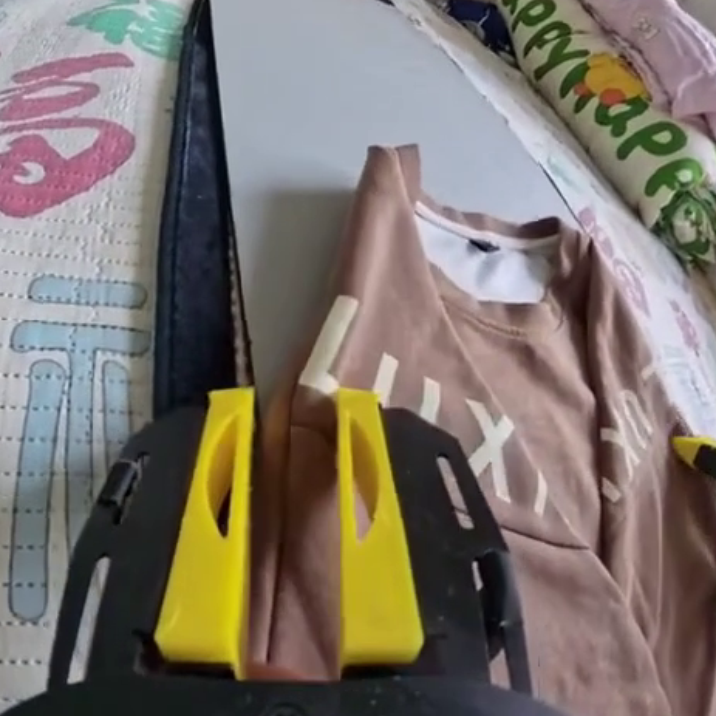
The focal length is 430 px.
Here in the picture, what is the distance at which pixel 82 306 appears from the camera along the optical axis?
19.8 centimetres

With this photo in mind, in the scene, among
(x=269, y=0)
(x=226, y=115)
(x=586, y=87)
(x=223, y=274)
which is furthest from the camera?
(x=586, y=87)

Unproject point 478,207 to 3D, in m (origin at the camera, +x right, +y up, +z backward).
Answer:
(0.128, 0.156, -0.436)

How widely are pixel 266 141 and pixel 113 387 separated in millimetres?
237

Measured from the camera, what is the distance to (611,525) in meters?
0.30

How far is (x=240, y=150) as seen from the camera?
0.985ft

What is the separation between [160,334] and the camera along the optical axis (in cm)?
20.7

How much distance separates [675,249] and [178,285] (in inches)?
60.21

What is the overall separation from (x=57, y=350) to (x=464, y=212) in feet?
1.15

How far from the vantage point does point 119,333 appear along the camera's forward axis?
8.00 inches

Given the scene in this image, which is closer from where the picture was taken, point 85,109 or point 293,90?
point 85,109

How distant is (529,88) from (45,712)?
1.66 m

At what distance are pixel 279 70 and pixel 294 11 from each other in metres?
0.28

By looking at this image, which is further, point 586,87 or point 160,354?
point 586,87

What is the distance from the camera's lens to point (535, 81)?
1.30 m

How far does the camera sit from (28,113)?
0.24m

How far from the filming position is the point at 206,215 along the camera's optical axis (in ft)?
0.85

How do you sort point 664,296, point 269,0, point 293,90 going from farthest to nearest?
point 664,296, point 269,0, point 293,90

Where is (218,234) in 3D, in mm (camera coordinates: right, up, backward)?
(-85, 78, -256)

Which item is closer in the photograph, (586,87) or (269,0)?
(269,0)

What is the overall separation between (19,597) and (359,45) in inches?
29.77

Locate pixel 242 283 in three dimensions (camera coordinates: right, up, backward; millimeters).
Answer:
(-65, 43, -239)

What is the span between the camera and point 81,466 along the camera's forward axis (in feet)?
0.53
